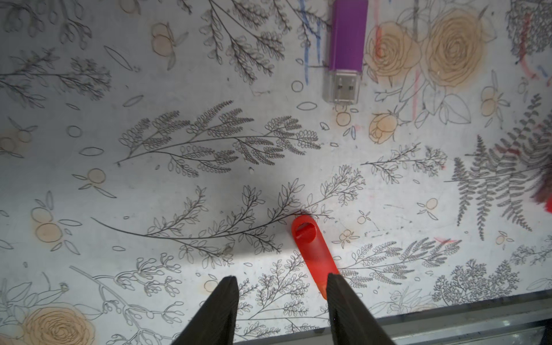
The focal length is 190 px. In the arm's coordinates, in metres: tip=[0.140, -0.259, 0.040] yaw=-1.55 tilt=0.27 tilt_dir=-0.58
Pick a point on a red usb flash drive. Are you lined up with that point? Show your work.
Red usb flash drive: pixel (305, 230)
Spot straight below the gripper: (271, 246)
Offset right in the image ≈ 0.019 m
Offset up in the image ≈ 0.013 m
Image right, in the arm's axes = (cos(yaw), sin(yaw)) = (cos(-1.55), sin(-1.55)) = (0.021, -1.000)
Image up, in the arm's axes = (-sin(yaw), cos(yaw)) = (1.000, 0.021)
Move = offset right · image right + offset up · image up = 0.019 · (0.021, -1.000) + 0.013 · (1.000, 0.021) = (0.013, -0.019) m
New position = tip + move = (0.140, -0.259) + (0.013, -0.019) = (0.153, -0.278) m
Length of the move = √(0.013² + (-0.019)²) = 0.023 m
Lined up (within 0.02 m)? 0.023 ≥ 0.02, so no
